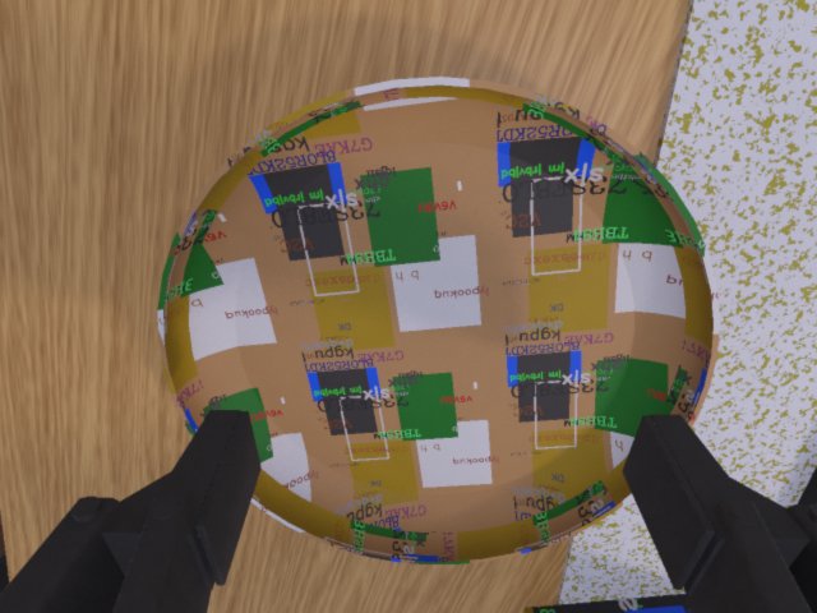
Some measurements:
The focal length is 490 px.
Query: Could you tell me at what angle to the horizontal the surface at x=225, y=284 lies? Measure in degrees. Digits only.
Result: 26
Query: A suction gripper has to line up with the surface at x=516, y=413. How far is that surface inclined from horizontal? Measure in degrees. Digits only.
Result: 0
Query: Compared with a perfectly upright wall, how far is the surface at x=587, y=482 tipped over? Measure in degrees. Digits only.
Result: 45
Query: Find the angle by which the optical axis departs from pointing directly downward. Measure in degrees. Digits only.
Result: 25
